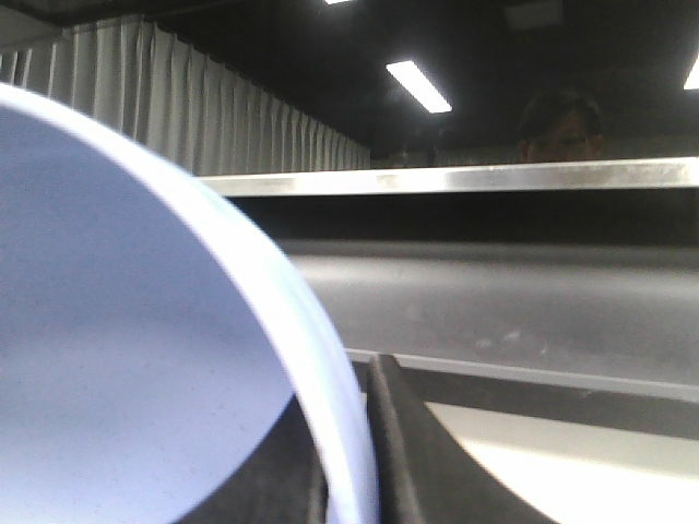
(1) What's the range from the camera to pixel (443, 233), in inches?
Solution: About 14.9 inches
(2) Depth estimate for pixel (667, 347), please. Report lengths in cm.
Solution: About 28.3 centimetres
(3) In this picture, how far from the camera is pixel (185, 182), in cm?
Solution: About 8.9 centimetres
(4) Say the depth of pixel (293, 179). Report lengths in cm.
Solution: About 36.6 centimetres
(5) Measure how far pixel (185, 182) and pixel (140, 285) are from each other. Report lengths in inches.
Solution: About 2.8 inches
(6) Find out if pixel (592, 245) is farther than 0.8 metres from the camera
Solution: No
